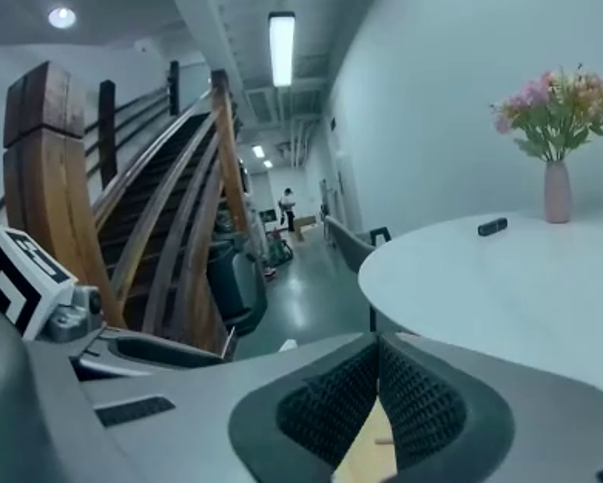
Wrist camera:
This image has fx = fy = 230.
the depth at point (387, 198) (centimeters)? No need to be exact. 172
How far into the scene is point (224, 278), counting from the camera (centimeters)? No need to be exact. 183
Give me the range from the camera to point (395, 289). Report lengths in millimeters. 295
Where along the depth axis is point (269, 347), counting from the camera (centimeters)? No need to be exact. 166
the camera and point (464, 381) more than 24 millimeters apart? yes
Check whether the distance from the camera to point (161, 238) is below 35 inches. no
